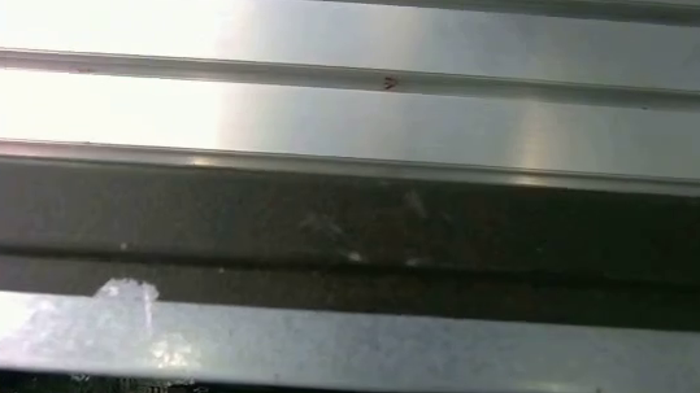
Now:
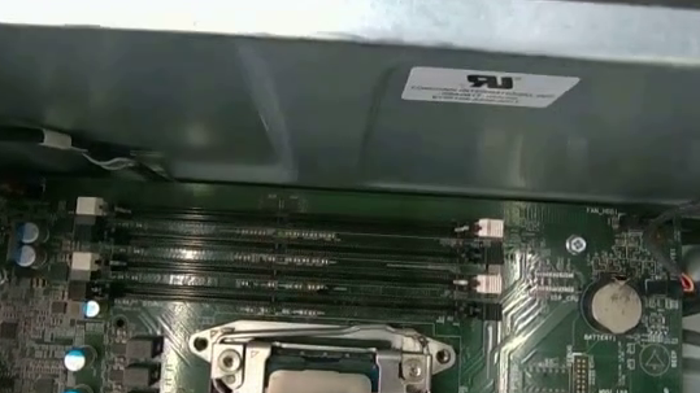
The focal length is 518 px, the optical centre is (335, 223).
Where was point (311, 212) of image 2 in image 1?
hidden
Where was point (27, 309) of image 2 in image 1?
out of view
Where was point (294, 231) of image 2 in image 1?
hidden
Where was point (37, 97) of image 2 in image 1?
hidden
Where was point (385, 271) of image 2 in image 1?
hidden
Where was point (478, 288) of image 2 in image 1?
hidden
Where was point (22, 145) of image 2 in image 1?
hidden
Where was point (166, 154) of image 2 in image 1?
hidden
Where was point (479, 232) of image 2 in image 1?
hidden
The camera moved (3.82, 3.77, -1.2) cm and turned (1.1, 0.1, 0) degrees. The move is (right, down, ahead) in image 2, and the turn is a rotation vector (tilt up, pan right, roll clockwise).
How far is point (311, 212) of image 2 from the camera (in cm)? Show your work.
Same point in image 1: hidden, so can't triangulate
Depth ≈ 20.4 cm
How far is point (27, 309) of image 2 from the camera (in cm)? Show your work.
Same point in image 1: out of view, so can't triangulate
Depth ≈ 19.8 cm
